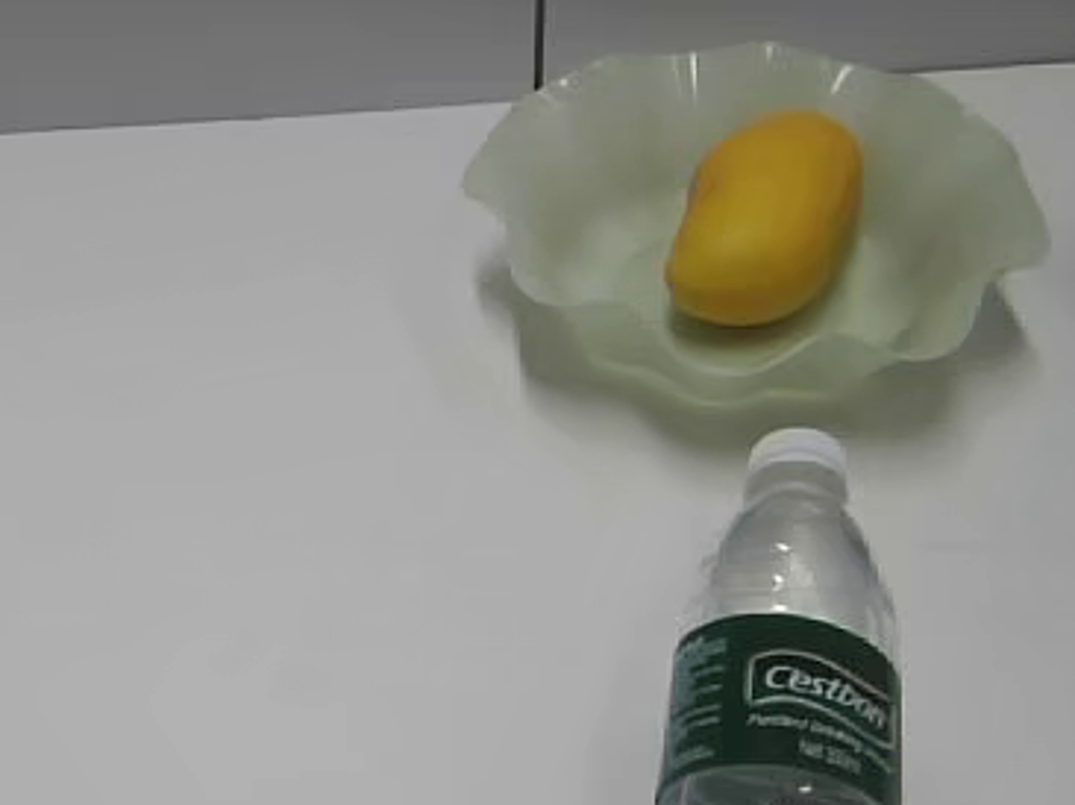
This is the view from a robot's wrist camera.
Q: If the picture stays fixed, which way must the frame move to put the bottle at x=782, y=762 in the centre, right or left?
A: right
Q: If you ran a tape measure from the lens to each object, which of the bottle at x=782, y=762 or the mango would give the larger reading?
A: the mango
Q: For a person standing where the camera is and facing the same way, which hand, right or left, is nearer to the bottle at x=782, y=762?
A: right
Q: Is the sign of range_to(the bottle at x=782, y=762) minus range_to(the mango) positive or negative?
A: negative
